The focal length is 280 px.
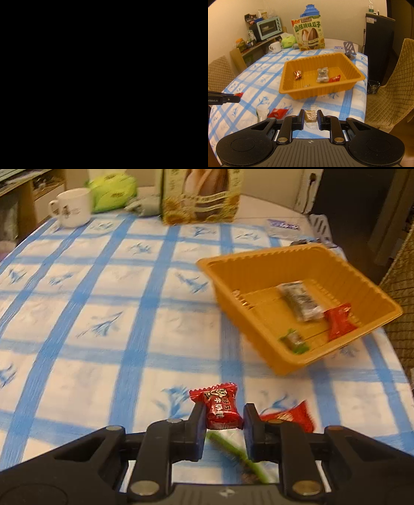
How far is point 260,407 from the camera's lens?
306 mm

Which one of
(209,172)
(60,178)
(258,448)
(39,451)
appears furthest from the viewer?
(60,178)

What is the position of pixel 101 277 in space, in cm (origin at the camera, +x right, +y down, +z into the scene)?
(-18.5, -10.4, 45.3)

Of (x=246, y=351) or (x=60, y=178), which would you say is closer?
(x=246, y=351)

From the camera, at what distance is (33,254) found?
498 mm

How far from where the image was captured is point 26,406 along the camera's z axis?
10.50 inches

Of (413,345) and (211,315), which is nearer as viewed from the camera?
(211,315)

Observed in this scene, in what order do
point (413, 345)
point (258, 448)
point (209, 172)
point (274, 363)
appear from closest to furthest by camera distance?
point (258, 448)
point (274, 363)
point (209, 172)
point (413, 345)

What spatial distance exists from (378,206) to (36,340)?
119.5cm

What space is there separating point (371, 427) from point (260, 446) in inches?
11.27

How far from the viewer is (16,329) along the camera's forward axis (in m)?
0.348

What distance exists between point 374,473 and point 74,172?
5.398 feet

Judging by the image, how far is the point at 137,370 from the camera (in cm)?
32.4

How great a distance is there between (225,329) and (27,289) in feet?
1.175

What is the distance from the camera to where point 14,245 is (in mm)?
957

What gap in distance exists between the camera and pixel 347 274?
449 millimetres

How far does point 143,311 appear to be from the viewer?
40.1cm

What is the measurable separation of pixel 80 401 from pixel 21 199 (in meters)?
1.224

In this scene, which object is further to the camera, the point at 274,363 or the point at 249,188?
the point at 249,188

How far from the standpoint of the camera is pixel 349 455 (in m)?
0.070

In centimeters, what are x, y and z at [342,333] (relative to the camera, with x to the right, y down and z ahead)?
(20.3, -0.6, 37.8)

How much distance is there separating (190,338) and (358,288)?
311 mm

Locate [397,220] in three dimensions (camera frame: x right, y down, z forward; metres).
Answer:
(1.905, -1.195, 2.120)
